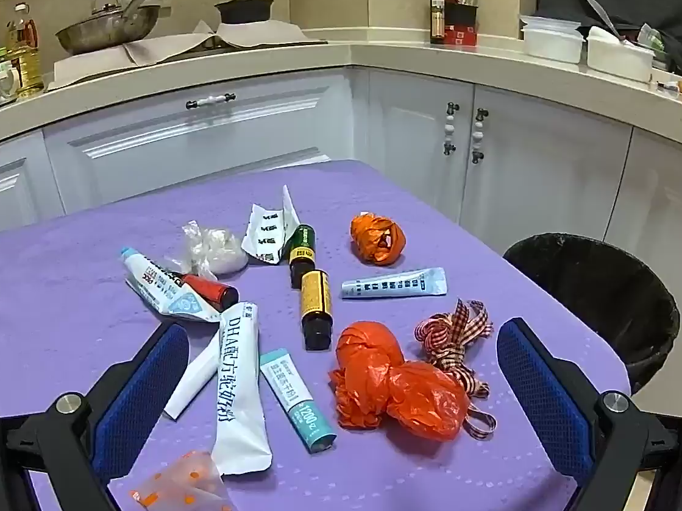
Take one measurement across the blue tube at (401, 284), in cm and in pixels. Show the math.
Actual size ≈ 8.9 cm
Endpoints: (341, 290), (446, 281)
Size in pixels = √((446 − 341)² + (290 − 281)²) = 105 px
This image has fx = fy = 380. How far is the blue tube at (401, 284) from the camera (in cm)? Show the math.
Depth = focal length × actual size ÷ size in pixels = 380 × 8.9 ÷ 105 = 32.2 cm
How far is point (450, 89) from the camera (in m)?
0.763
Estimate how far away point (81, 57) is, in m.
0.711
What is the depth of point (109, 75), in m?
0.627
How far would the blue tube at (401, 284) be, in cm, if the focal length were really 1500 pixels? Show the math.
Depth = focal length × actual size ÷ size in pixels = 1500 × 8.9 ÷ 105 = 127.1 cm
